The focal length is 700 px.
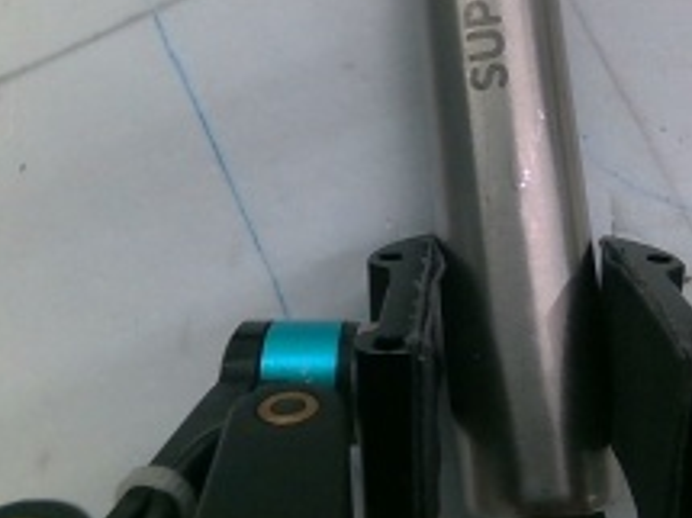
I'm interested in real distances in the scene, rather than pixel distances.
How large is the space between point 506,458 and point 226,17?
0.09m

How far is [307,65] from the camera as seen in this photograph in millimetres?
120

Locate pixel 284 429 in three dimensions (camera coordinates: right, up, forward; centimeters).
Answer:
(-0.5, -1.6, 6.7)

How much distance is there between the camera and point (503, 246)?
3.24 inches

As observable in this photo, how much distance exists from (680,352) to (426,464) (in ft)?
0.09

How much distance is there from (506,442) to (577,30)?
71mm

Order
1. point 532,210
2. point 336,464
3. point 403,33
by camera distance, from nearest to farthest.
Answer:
point 336,464 → point 532,210 → point 403,33

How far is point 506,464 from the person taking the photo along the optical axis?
0.258 ft

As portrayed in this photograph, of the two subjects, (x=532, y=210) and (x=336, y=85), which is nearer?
(x=532, y=210)

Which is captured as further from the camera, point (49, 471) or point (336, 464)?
point (49, 471)

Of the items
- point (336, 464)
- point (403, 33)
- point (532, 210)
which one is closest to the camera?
point (336, 464)

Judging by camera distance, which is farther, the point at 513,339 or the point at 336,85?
the point at 336,85

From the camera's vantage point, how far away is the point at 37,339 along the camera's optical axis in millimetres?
122

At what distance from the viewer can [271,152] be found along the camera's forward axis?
0.392 ft

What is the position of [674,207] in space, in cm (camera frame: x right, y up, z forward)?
(5.3, 0.8, 10.6)

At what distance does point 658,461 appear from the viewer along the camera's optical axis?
0.222 ft

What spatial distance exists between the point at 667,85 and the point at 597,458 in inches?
2.56

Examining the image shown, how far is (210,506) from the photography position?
58 millimetres

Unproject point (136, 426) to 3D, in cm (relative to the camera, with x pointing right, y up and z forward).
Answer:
(-3.3, -2.7, 11.7)

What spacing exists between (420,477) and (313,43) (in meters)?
0.08

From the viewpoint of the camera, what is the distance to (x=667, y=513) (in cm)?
6.6

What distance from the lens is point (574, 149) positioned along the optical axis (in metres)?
0.09

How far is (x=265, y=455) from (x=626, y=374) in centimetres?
4.1
